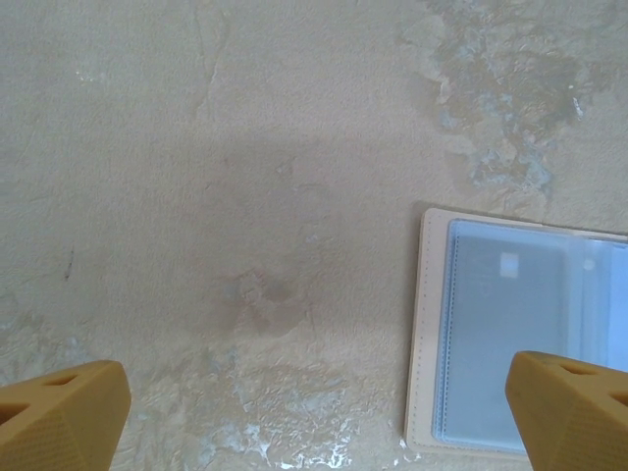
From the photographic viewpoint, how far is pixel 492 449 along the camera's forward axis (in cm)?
16.6

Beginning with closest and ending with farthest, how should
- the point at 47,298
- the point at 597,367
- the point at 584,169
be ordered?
the point at 597,367
the point at 47,298
the point at 584,169

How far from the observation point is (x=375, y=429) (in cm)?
16.6

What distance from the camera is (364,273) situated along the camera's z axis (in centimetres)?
17.6

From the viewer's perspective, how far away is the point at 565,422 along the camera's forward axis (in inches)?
2.85

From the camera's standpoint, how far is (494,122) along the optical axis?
0.19 m

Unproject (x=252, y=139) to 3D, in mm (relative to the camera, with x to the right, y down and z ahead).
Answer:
(-28, -45, 184)

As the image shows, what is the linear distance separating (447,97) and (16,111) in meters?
0.21

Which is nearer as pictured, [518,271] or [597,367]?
[597,367]

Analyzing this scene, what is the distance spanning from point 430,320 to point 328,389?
5.5 centimetres

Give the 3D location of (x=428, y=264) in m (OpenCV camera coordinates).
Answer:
(0.055, 0.015, 0.178)

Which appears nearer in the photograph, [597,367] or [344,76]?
[597,367]

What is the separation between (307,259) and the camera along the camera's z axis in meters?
0.18

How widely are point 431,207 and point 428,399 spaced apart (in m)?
0.09

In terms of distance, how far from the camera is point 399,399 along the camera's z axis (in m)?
0.17

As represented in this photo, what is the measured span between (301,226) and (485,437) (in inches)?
4.87

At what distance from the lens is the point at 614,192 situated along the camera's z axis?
188mm

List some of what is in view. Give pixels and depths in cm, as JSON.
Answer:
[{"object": "card holder", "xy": [424, 343], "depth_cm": 17.1}]
